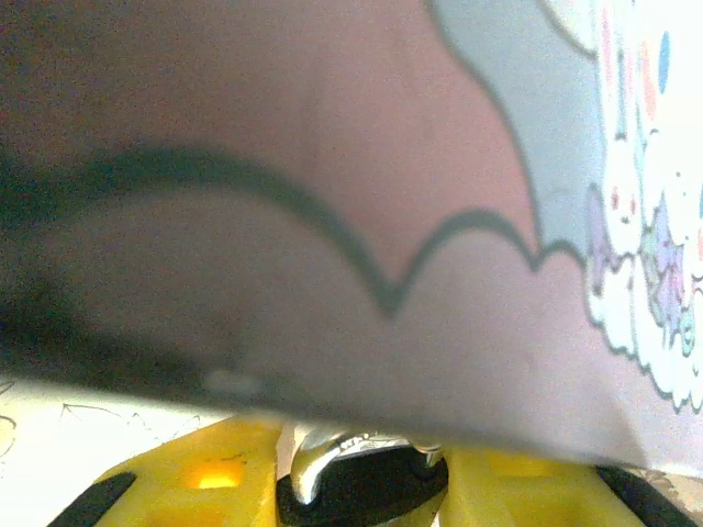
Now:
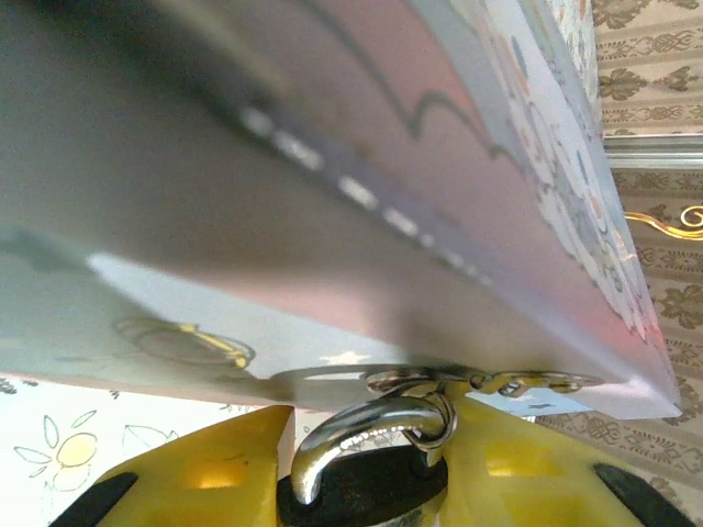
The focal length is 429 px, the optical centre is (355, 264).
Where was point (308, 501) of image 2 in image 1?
moved
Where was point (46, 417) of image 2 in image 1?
out of view
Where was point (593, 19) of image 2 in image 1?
out of view
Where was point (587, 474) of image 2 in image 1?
on the gripper
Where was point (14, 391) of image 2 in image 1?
out of view
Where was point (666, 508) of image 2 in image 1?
on the gripper
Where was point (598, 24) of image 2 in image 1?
out of view
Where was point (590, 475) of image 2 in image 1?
on the gripper
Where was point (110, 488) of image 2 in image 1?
on the gripper
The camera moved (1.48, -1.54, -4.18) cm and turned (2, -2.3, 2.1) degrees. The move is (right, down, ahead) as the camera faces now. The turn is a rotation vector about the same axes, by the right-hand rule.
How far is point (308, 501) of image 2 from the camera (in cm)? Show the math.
In image 1: it moved, so can't triangulate
Depth ≈ 6.8 cm
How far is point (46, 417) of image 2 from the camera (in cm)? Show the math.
In image 1: out of view, so can't triangulate
Depth ≈ 11.6 cm
